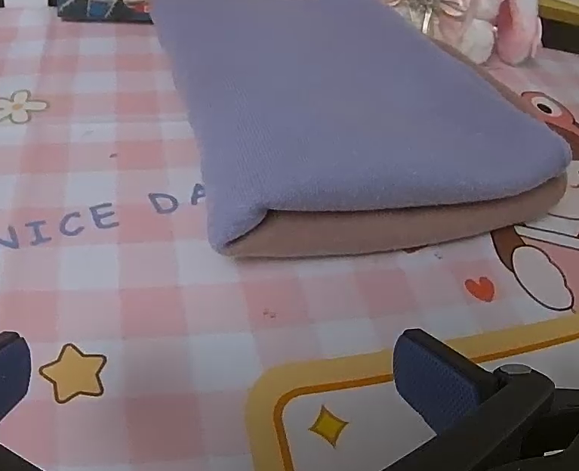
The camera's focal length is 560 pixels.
### Estimate how far from the lens the folded brown cloth at (363,232) is. Use centimetres.
about 25.4 cm

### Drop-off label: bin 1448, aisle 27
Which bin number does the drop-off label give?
Bin 1448

### How far off is point (124,6) from whoever took this picture? Use centimetres.
about 38.6 cm

### What's the camera's distance to point (56,254)? Use centimetres.
about 23.5 cm

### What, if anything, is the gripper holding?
Nothing

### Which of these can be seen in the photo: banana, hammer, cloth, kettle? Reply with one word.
Cloth

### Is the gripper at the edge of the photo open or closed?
The gripper is open.

### Along the viewing direction, how far away is the folded purple cloth at (331,102)? Use centimetres.
about 26.2 cm

